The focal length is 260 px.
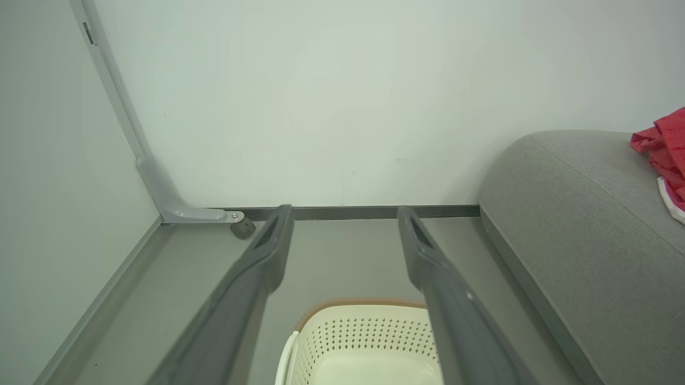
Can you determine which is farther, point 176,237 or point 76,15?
point 176,237

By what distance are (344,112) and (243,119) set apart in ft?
0.79

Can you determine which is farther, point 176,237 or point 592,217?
point 176,237

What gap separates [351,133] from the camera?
663mm

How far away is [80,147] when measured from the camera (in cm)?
45.6

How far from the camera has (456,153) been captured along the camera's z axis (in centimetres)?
72.2

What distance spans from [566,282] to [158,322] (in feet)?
2.71

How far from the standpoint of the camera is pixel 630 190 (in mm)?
421

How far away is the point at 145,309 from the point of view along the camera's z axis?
0.56 metres

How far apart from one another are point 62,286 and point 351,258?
0.59 m

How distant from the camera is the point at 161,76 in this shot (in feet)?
1.78

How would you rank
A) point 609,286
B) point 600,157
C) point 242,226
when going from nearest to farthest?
1. point 609,286
2. point 600,157
3. point 242,226

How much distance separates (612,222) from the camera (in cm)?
41.3

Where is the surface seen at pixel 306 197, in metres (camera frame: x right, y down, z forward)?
(-0.110, -0.021, 0.774)

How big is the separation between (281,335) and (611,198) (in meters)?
0.67

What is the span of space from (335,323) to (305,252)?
0.912ft

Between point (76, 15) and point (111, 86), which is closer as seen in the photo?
point (76, 15)

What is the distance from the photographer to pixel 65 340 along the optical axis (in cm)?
41.7

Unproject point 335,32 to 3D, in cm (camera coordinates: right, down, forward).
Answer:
(-1.6, -35.0, 52.4)

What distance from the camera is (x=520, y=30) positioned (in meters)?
0.54

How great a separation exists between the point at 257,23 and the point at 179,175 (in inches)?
16.97

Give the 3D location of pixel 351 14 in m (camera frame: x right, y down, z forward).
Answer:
(0.016, -0.377, 0.506)

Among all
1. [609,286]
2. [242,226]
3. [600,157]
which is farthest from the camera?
[242,226]
